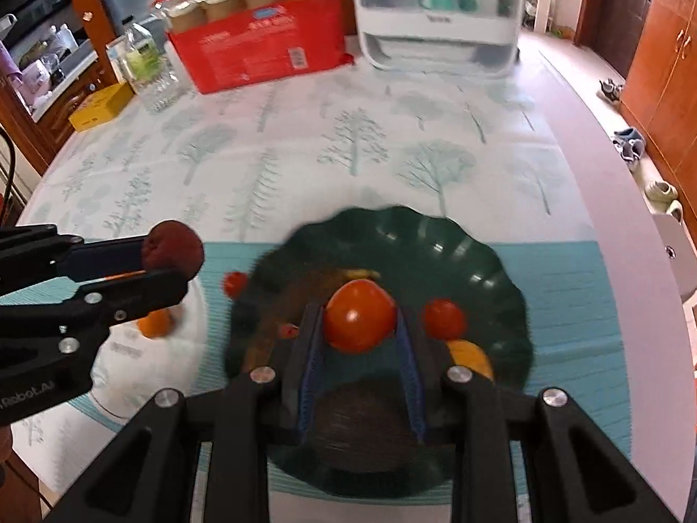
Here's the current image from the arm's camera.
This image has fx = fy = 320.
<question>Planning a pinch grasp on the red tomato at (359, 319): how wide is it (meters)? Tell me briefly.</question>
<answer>It's about 0.028 metres across.</answer>
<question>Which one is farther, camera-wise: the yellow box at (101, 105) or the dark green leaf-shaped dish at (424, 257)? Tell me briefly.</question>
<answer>The yellow box is more distant.</answer>
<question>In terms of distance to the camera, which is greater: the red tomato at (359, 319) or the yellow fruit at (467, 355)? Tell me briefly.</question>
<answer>Probably the yellow fruit.</answer>
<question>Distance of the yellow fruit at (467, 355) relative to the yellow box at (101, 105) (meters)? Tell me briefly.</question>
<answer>About 0.819 metres apart.</answer>
